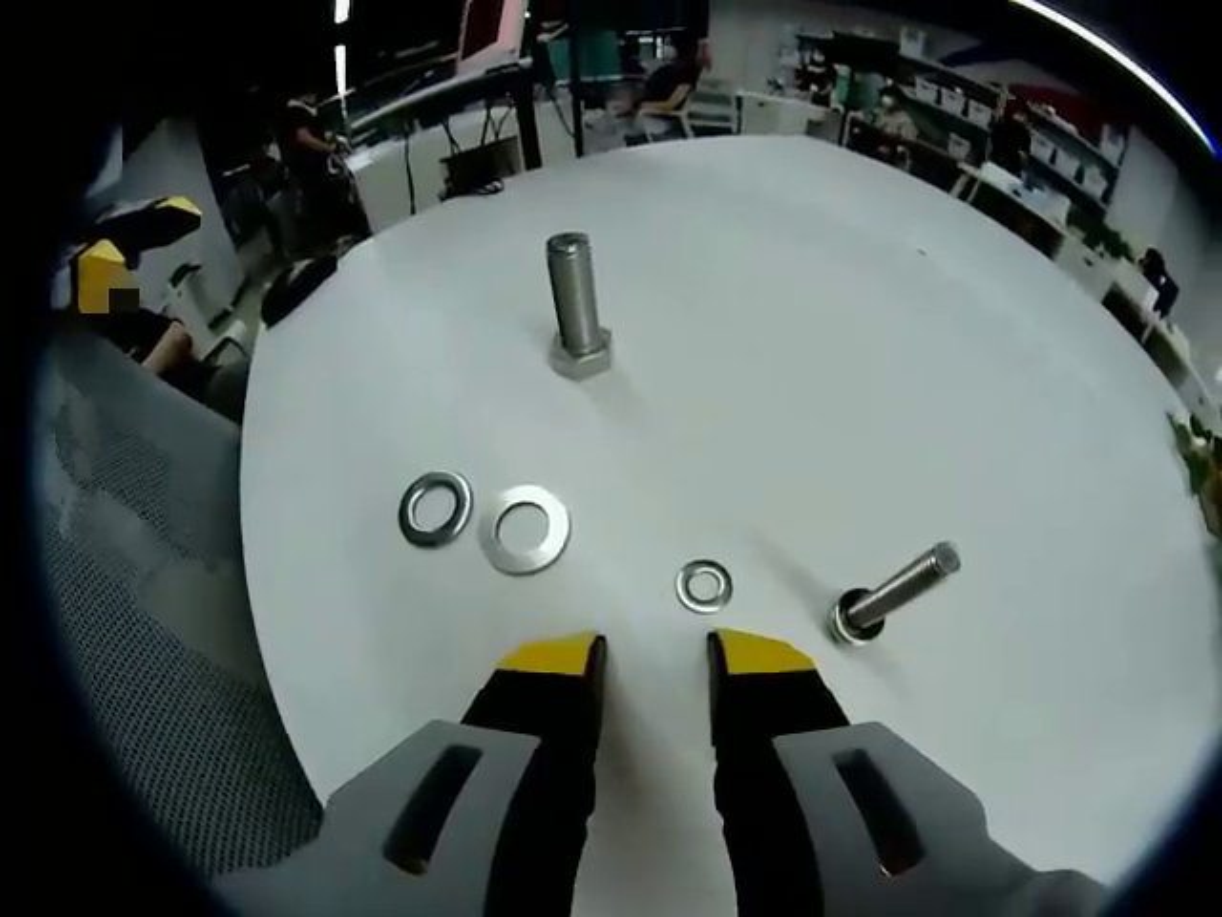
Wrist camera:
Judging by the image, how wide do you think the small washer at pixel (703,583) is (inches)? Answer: Probably around 0.8in.
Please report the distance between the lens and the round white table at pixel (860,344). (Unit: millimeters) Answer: It's about 209mm away.
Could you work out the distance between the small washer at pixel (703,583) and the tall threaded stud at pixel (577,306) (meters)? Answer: ~0.126m
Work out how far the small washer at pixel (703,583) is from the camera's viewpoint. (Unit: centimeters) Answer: I'd say 13.5cm.
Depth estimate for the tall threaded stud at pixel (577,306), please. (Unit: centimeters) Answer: Approximately 16.9cm.
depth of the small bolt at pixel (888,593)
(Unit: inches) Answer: The depth is 3.6in.
